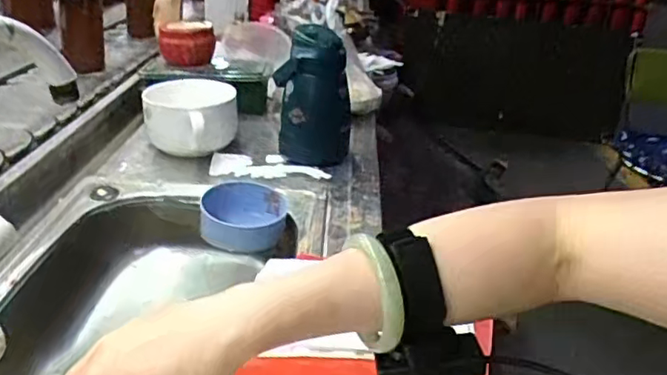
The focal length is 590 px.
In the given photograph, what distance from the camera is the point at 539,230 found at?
0.36 m

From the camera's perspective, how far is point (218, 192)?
794 mm

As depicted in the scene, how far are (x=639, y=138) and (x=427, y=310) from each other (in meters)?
1.97

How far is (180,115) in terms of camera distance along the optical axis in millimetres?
872

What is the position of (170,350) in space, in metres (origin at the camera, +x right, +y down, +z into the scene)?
(-0.094, 0.094, 0.341)

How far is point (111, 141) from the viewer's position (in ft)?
3.35

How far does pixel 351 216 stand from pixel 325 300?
45.4cm

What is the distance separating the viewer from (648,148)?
204.4 centimetres

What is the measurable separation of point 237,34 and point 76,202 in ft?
2.66

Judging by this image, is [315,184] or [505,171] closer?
[315,184]

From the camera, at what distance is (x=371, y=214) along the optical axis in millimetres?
796

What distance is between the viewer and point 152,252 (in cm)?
76.4

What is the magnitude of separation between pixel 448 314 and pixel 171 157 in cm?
67.4

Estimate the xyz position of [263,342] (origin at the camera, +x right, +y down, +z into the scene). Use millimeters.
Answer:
(-41, 90, 343)

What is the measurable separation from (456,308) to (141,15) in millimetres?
1382

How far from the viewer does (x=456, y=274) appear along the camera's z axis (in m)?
0.37

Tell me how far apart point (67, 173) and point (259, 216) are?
0.31 m

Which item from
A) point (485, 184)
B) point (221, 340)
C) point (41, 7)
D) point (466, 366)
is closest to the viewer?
point (221, 340)

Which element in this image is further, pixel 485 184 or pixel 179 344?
pixel 485 184

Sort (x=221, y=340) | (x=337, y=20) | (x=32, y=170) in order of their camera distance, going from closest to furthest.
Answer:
(x=221, y=340) < (x=32, y=170) < (x=337, y=20)

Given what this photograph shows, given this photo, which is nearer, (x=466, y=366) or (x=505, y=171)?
(x=466, y=366)

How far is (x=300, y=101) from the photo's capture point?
891 millimetres

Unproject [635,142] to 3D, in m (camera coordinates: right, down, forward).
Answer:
(1.044, -0.155, 2.042)
